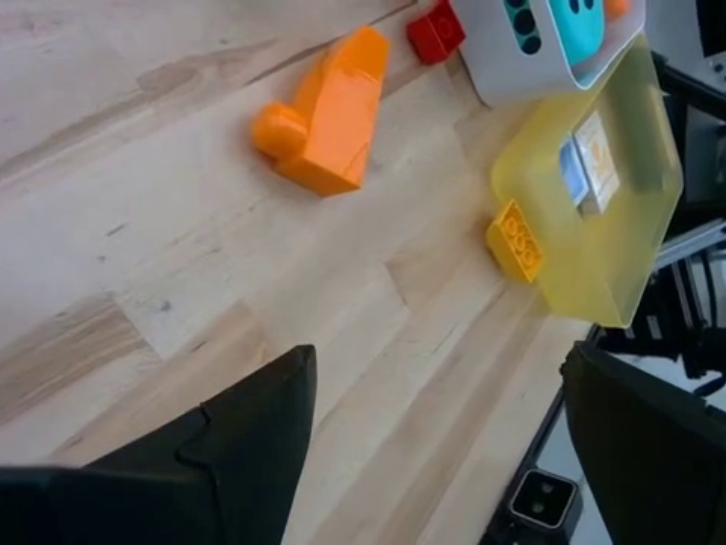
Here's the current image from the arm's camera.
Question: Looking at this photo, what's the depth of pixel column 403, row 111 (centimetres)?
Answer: Estimated at 33.9 centimetres.

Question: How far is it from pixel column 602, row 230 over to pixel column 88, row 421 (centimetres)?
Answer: They're about 48.6 centimetres apart.

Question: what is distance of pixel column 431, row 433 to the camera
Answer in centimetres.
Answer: 34.7 centimetres or so.

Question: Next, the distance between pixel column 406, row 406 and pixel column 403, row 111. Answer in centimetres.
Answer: Around 20.2 centimetres, point to point.

